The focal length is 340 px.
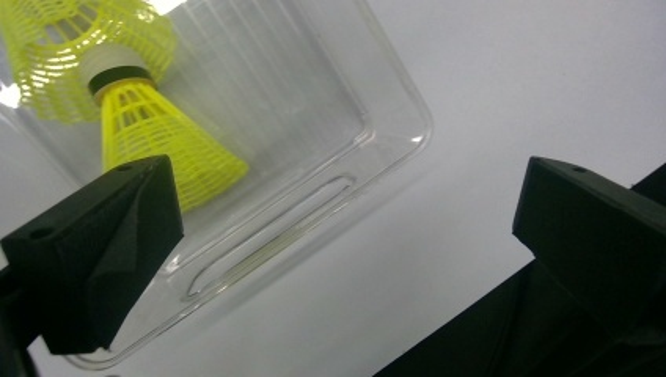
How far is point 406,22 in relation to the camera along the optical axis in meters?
0.190

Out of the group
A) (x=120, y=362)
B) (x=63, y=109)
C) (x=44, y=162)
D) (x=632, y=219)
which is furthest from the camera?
(x=120, y=362)

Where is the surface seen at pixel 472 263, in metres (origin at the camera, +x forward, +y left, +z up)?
(0.228, -0.095, -0.051)

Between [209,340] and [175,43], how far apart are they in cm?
16.9

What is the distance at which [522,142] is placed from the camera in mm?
218

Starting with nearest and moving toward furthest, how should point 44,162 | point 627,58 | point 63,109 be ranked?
point 63,109 < point 44,162 < point 627,58

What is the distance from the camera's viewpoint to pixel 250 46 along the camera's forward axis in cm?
17.9

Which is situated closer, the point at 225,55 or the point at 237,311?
the point at 225,55

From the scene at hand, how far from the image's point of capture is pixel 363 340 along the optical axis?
225 mm

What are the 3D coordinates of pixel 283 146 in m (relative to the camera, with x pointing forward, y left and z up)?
(0.192, 0.027, 0.023)

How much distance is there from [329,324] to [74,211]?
18.4 centimetres

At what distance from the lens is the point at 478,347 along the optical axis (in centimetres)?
24.7

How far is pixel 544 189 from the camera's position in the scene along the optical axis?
77mm

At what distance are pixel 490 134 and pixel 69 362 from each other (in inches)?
11.13

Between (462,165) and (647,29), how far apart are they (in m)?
0.150

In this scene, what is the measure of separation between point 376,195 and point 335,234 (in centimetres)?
3.4

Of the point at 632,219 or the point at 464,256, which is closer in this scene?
the point at 632,219

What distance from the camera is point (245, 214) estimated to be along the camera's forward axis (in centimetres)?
19.5

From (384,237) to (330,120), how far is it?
0.262ft

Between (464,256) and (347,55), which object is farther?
(464,256)

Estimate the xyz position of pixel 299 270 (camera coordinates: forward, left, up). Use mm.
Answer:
(208, 20, -51)

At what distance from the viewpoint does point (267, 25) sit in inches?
7.02

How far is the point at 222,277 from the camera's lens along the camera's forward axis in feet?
0.656
